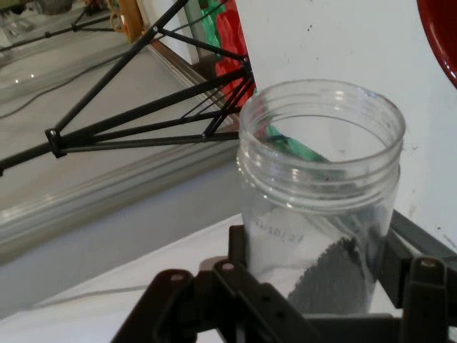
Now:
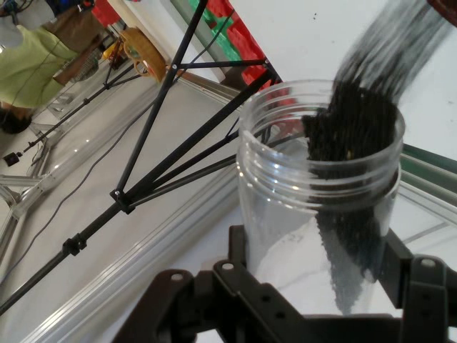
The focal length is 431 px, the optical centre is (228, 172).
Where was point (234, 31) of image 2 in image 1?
[224, 19]
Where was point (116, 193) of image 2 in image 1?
[52, 132]
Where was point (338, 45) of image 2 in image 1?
[321, 63]
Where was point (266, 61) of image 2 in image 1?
[245, 59]
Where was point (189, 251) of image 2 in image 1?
[106, 216]
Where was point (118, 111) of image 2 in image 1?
[77, 58]
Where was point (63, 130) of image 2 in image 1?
[12, 56]
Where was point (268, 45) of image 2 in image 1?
[254, 42]
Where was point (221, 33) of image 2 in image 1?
[209, 16]
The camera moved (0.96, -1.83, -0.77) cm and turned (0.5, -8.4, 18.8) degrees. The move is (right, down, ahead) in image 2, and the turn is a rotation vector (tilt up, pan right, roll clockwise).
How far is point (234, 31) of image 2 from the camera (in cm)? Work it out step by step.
Match in image 1: (224, 19)
Lens distortion: small
With the camera's turn undone = (224, 19) rotated by (-0.5, 8.4, -18.8) degrees = (238, 22)
Shift in y = 22 - 31 = -9 px, too small to triangulate
Depth ≈ 103.0 cm
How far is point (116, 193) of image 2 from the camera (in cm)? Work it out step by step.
Match in image 1: (52, 132)
Lens distortion: small
With the camera's turn undone = (52, 132) rotated by (-0.5, 8.4, -18.8) degrees = (118, 184)
Shift in y = 184 - 193 = -9 px, too small to triangulate
Depth ≈ 91.2 cm
